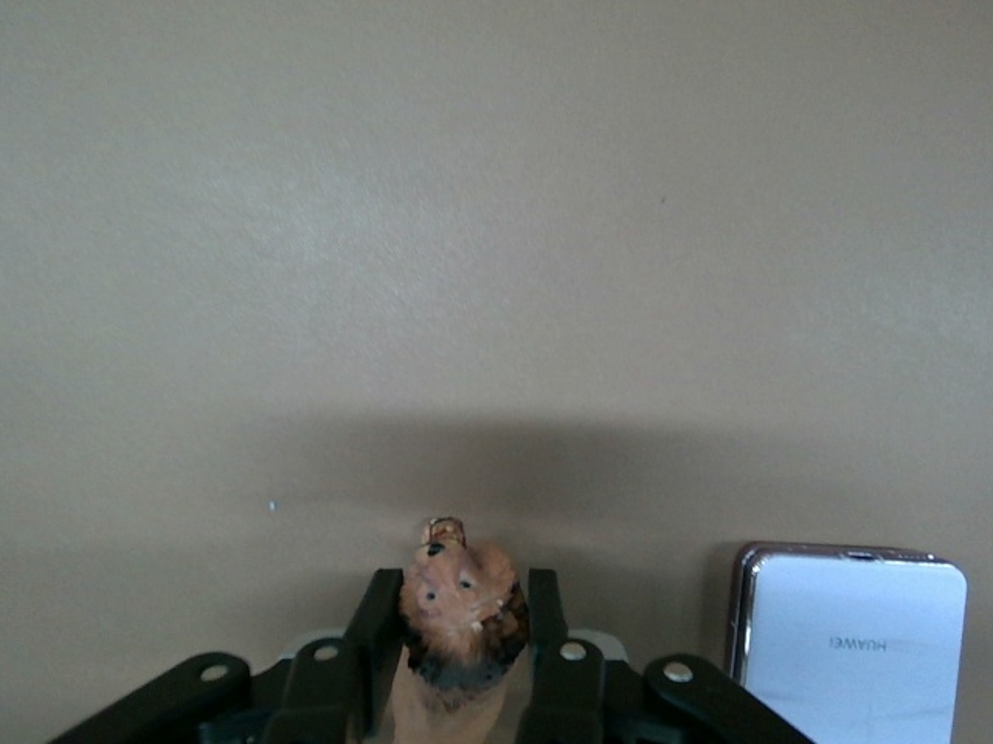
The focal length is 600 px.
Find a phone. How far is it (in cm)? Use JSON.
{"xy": [846, 631], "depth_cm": 19.6}
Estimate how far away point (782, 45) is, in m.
0.204
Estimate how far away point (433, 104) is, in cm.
19.7
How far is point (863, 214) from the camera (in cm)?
20.9
